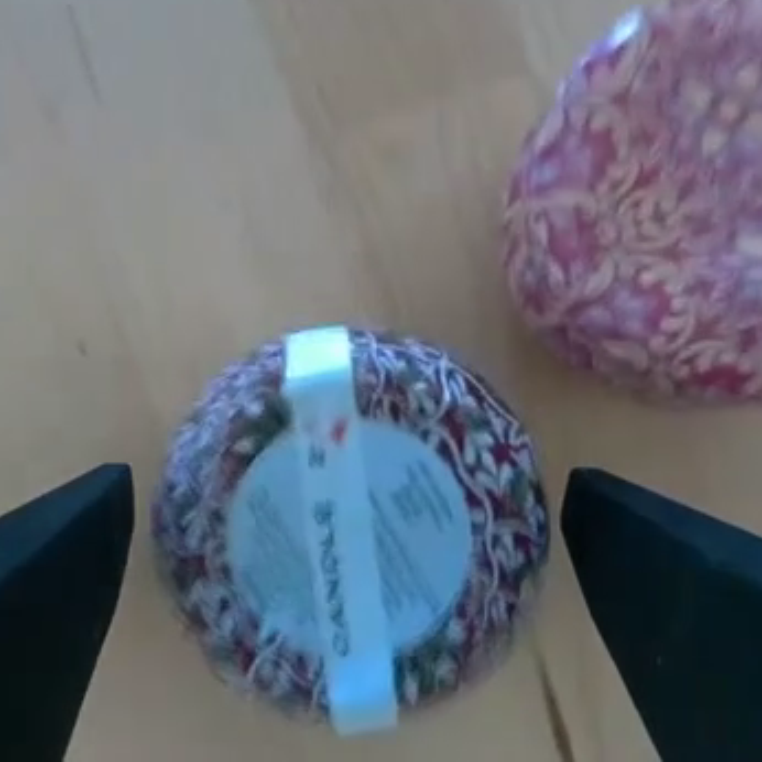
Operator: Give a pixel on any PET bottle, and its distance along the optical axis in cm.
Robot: No PET bottle in view, so I can't say.
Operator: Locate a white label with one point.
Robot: (353, 518)
